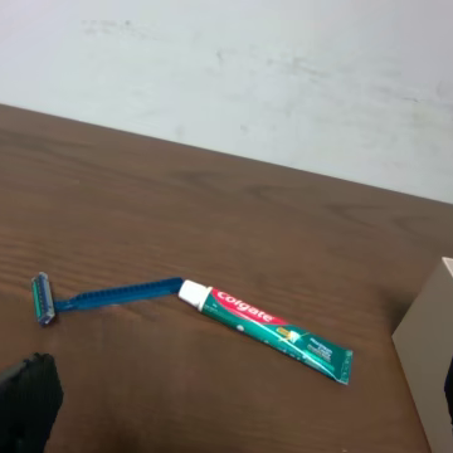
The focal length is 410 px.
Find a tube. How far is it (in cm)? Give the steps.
Position in the image: (269, 329)
Endpoints: (182, 285), (350, 369)
Size in pixels = √((350 - 182)² + (369 - 285)²) = 188 px
Real size ≈ 14.6 cm
Distance from the camera = focal length · real size / size in pixels = 410 · 14.6 / 188 = 31.8 cm
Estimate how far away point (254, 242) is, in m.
0.440
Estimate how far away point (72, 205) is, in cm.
41.8
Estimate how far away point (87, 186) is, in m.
0.455
